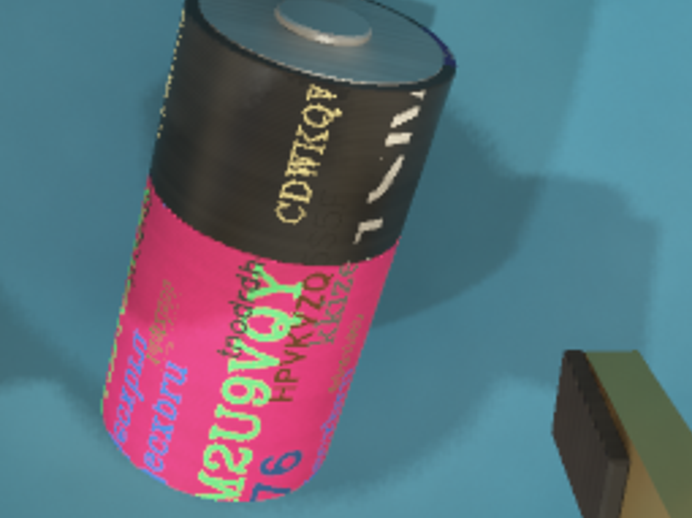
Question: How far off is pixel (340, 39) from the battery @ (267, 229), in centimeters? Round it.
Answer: Approx. 2 centimeters.

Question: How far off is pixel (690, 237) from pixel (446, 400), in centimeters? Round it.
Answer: Approx. 5 centimeters.

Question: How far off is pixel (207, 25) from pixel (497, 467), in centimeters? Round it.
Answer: Approx. 9 centimeters.

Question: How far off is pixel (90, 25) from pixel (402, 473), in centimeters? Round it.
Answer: Approx. 9 centimeters.

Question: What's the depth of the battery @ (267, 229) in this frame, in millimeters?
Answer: Approx. 131 millimeters.

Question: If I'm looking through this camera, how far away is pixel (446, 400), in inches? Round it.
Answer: Approx. 7 inches.

